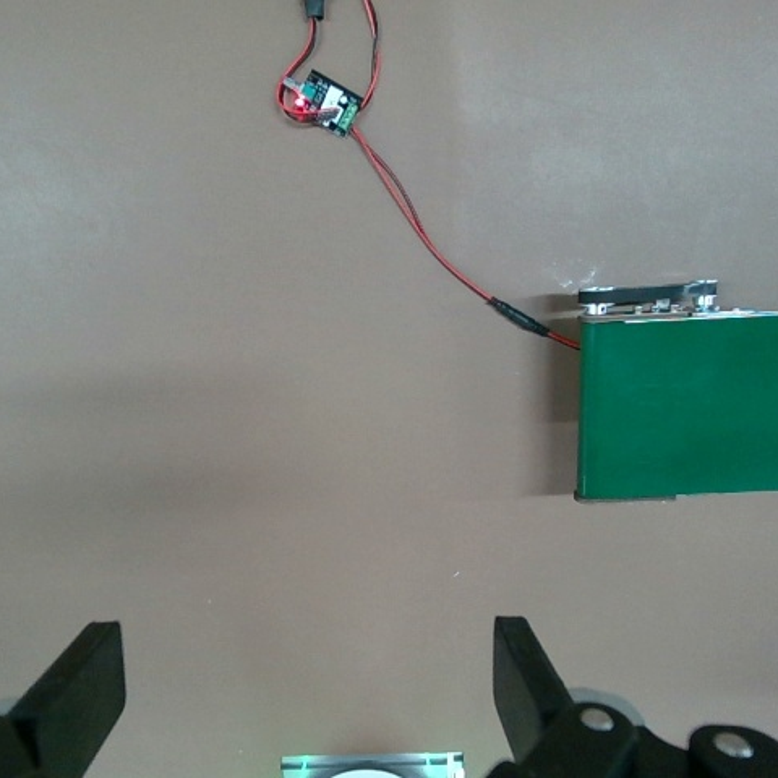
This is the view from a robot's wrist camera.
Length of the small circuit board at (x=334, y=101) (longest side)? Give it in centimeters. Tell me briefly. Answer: The span of the small circuit board at (x=334, y=101) along its longest direction is 5 centimetres.
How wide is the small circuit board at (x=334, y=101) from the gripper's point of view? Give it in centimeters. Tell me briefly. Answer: The span of the small circuit board at (x=334, y=101) from edge to edge is 3 centimetres.
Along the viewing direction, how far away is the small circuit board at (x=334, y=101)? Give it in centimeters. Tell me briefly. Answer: The small circuit board at (x=334, y=101) is at a depth of 52 centimetres.
